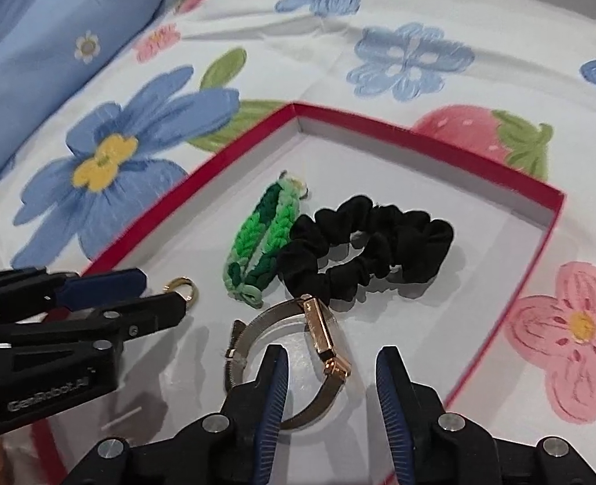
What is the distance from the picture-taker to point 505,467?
0.06 m

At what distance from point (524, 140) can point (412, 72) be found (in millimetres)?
127

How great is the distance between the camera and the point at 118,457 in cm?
6.4

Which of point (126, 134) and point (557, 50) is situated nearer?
point (557, 50)

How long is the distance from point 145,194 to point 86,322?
15.7 centimetres

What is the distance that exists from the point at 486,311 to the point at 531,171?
97 millimetres

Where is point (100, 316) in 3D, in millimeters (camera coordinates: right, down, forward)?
(-86, 30, 136)

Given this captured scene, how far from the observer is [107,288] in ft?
0.59

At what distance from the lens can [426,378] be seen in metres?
0.14

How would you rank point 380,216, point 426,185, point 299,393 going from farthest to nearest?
point 426,185 > point 380,216 > point 299,393

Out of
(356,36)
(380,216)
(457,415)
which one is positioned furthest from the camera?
(356,36)

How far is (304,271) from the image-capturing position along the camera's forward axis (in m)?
0.17

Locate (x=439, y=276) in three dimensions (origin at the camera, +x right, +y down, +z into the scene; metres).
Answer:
(0.070, 0.016, 0.168)

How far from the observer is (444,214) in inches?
7.48

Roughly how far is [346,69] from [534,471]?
32.7 centimetres

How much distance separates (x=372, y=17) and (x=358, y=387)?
1.091 feet

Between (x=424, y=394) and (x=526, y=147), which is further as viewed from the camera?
(x=526, y=147)

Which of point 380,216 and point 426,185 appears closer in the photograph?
point 380,216

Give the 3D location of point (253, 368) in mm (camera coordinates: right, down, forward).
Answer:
(-22, 61, 165)

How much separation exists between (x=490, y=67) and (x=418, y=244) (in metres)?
0.20

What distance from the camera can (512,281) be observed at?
0.15 m

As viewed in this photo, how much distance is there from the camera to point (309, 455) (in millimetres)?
131

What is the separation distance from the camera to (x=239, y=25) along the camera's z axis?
1.236 ft
